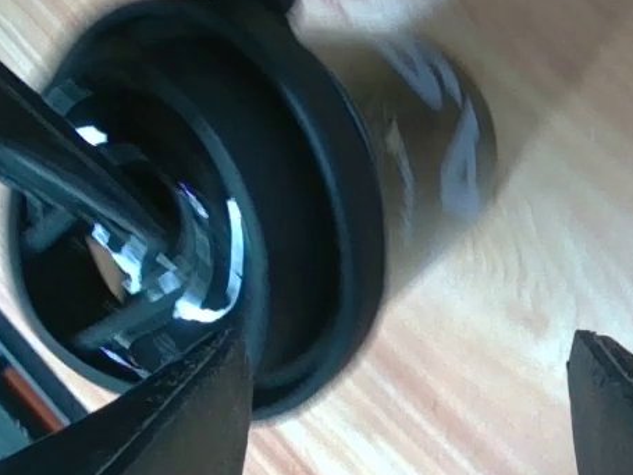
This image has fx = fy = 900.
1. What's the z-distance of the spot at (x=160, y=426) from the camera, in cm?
10.3 cm
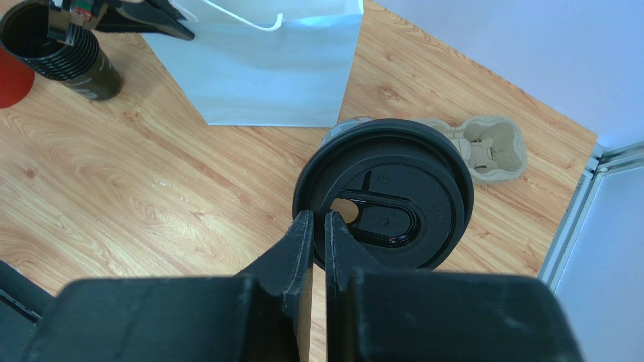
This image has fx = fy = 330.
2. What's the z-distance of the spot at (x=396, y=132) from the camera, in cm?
15.1 cm
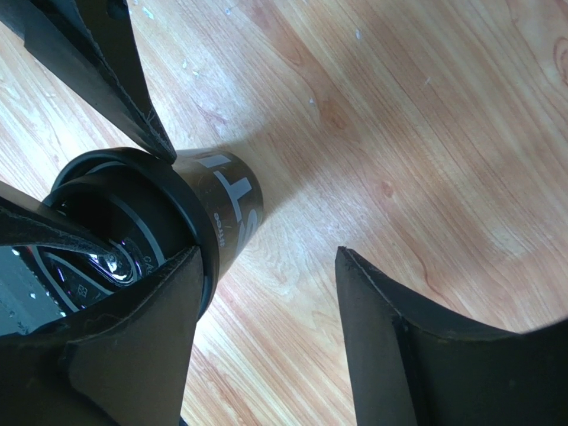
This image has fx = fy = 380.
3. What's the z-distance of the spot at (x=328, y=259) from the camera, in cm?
23.7 cm
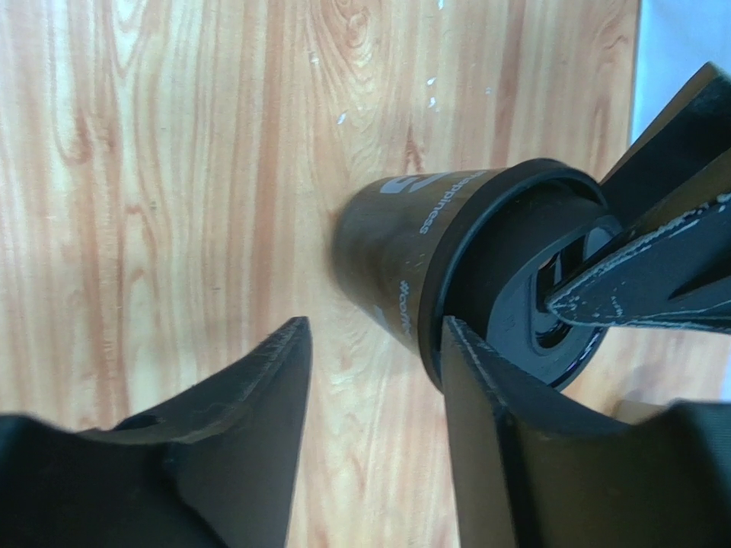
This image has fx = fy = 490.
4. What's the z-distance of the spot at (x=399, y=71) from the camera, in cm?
23.0 cm
